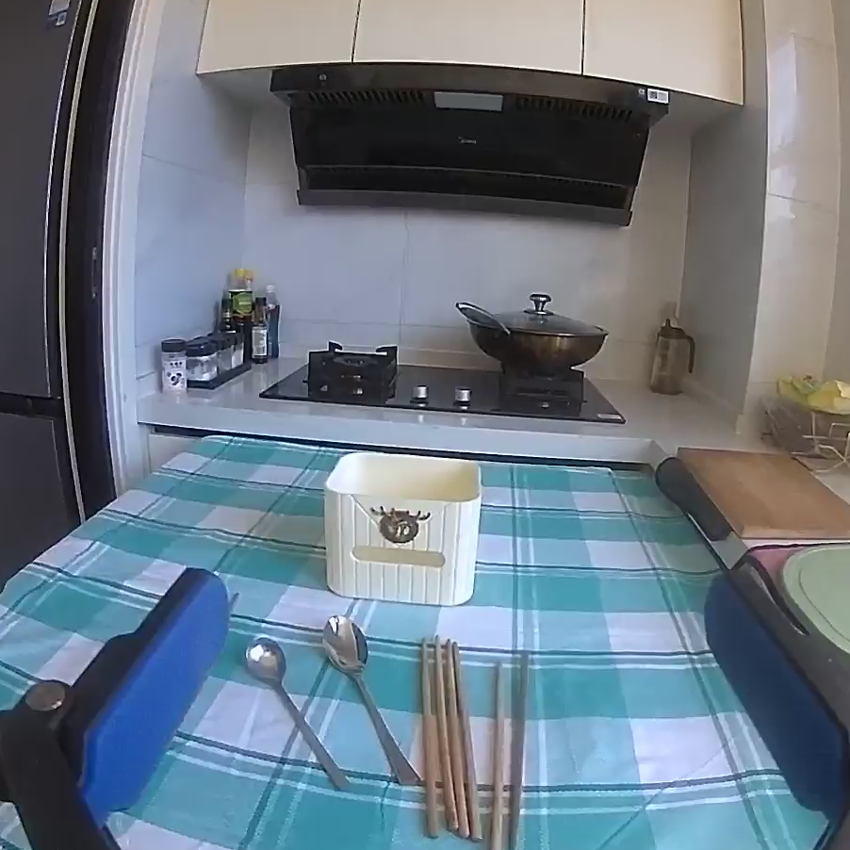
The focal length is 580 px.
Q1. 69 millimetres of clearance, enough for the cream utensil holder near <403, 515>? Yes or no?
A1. no

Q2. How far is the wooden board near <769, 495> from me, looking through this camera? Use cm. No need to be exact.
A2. approximately 73 centimetres

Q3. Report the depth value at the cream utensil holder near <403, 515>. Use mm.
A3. approximately 563 millimetres

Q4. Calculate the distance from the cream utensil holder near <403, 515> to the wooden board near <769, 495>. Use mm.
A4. approximately 517 millimetres

